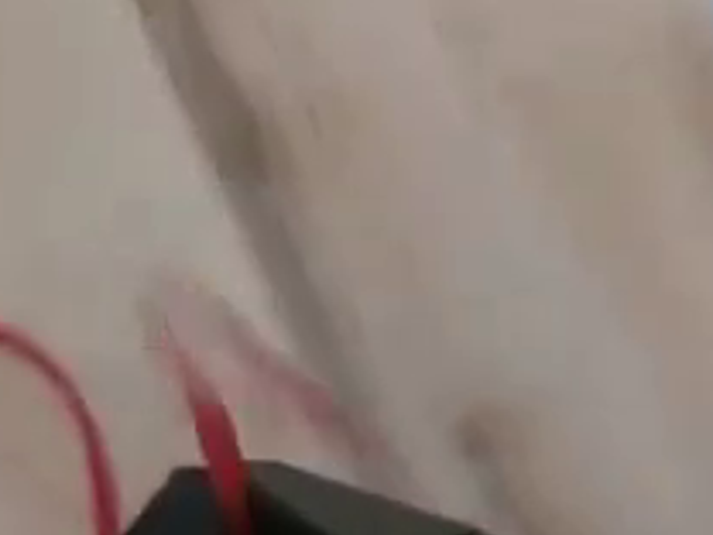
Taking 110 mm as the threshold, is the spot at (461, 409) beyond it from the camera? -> Yes
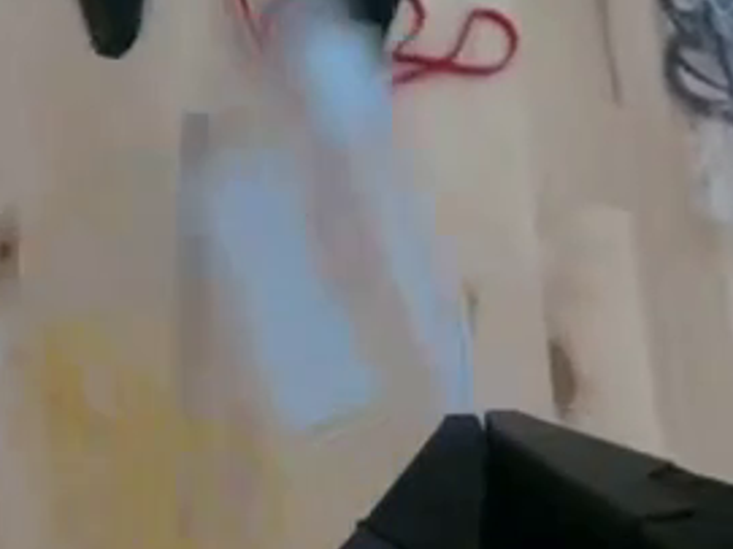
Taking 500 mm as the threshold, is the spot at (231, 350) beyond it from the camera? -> No
